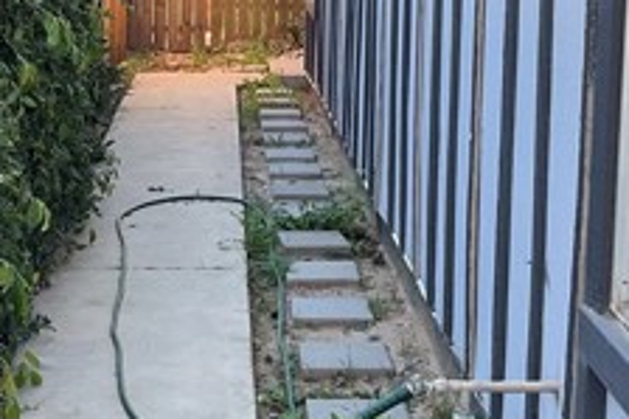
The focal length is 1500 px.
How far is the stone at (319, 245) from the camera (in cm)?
690.1
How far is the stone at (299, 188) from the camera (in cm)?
816.5
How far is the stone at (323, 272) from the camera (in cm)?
629.6
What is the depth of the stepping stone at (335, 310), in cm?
569.3
